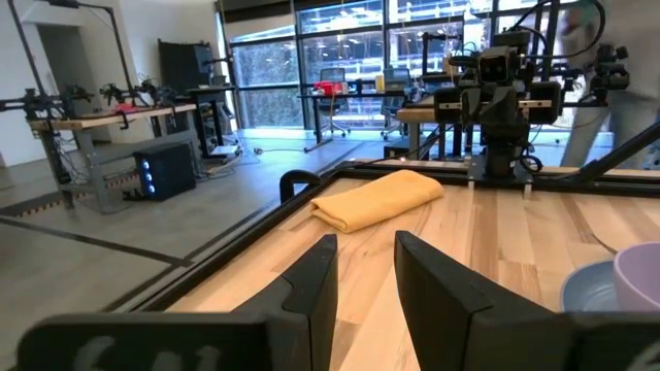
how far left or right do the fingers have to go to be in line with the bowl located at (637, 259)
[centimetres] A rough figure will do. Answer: right by 27
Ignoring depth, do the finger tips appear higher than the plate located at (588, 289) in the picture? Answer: yes
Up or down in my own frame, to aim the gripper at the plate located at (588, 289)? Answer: down
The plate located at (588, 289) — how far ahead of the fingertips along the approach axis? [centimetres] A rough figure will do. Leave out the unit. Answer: 20
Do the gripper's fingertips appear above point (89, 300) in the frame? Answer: yes
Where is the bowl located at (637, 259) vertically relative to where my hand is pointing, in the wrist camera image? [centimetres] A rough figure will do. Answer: down by 11
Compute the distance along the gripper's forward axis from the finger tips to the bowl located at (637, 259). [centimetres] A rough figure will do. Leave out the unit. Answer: 17
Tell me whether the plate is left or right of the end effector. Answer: right
